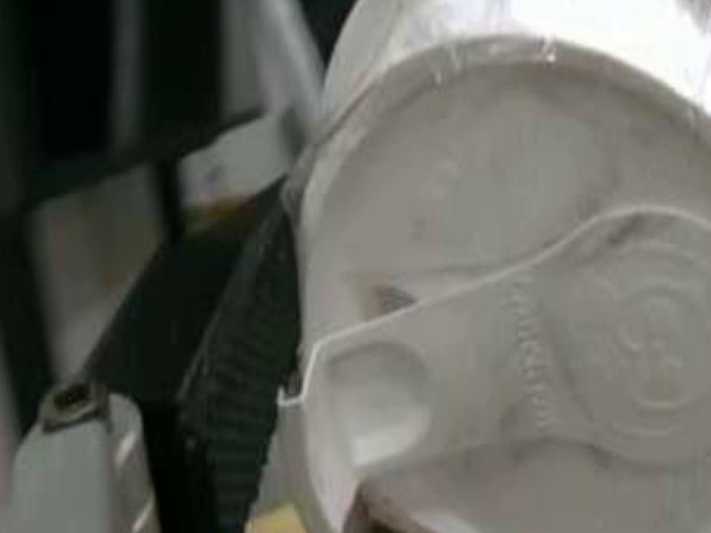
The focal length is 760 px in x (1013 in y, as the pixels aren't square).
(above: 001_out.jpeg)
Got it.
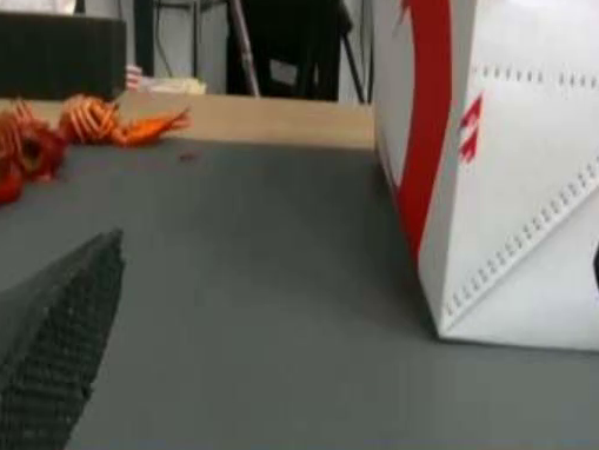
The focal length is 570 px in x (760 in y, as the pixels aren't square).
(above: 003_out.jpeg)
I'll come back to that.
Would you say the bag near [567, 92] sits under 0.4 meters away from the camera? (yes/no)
yes

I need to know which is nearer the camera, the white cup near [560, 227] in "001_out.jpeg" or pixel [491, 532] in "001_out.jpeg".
the white cup near [560, 227] in "001_out.jpeg"

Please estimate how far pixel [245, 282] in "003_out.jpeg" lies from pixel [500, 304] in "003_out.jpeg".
approximately 0.133 meters

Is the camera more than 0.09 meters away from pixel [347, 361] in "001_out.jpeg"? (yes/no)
yes

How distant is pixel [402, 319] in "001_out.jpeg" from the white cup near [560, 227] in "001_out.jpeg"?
approximately 0.025 meters

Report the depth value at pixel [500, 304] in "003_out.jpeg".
approximately 0.263 meters

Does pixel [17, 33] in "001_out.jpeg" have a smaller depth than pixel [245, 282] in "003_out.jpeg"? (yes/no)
no

